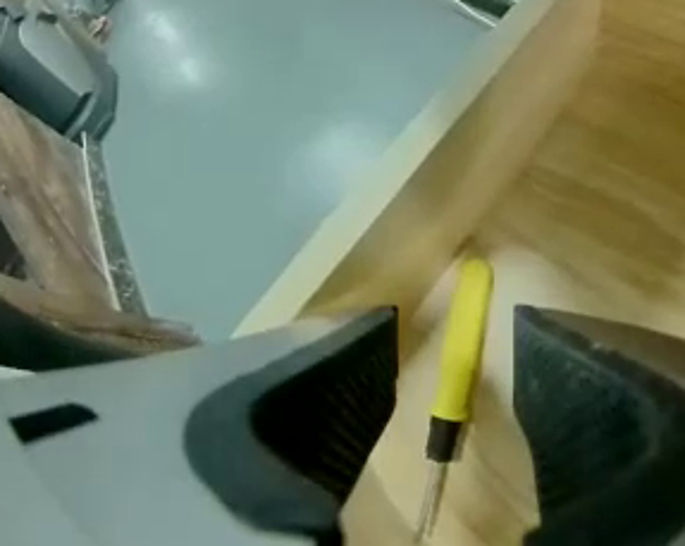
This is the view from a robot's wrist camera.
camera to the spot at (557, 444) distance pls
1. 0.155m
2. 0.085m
2. 0.085m
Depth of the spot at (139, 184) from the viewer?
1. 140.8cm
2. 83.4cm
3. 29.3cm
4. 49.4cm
1. 140.8cm
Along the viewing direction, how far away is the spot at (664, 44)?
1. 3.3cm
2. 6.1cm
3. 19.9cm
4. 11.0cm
4. 11.0cm
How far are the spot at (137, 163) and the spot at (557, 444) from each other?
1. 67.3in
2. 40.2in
1. 67.3in
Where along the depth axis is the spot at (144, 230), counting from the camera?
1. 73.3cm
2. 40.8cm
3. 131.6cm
3. 131.6cm
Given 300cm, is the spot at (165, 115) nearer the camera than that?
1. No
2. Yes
2. Yes
